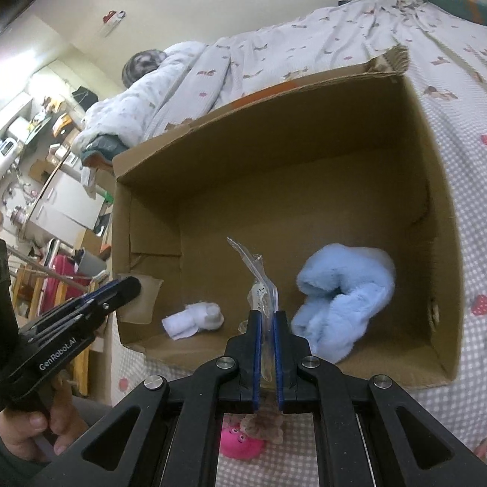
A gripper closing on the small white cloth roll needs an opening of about 3.4 cm.
